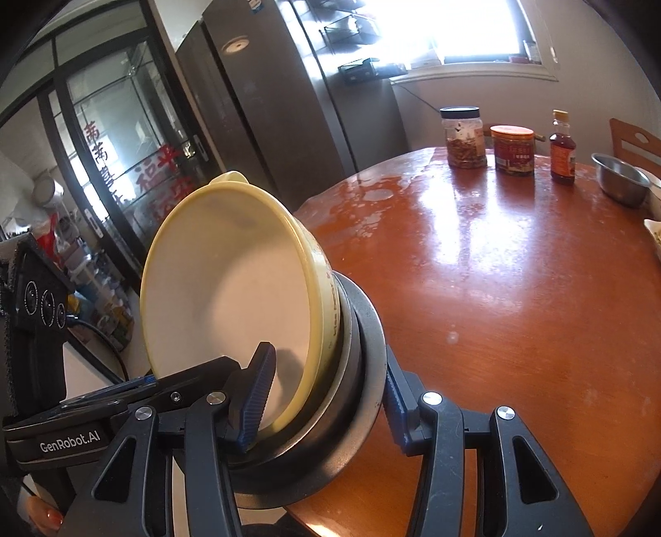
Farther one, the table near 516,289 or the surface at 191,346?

the table near 516,289

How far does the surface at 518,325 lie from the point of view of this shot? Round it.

18cm

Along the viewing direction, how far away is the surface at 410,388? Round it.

8cm

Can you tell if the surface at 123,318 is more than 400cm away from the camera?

no

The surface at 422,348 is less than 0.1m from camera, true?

no

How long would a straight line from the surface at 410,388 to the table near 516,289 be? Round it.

21cm

